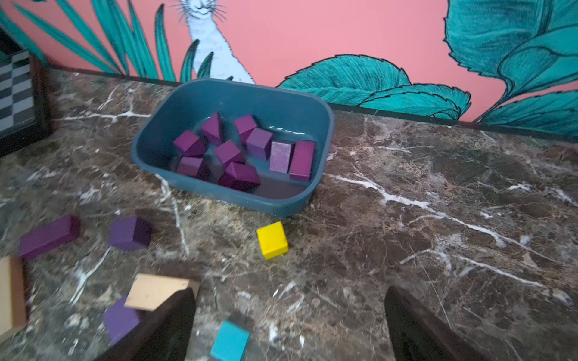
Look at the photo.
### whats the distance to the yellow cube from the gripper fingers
13 cm

